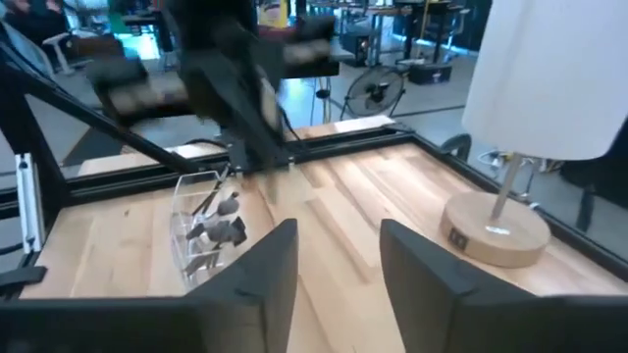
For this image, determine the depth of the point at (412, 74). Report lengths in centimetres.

433.5

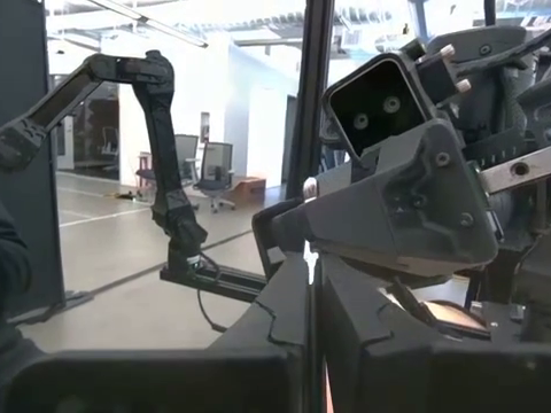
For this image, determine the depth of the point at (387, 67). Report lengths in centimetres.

18.0

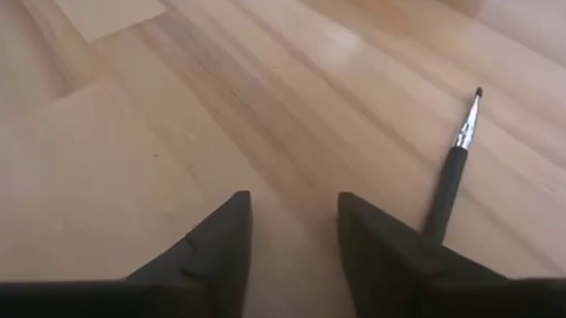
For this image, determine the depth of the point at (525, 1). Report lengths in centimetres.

16.4

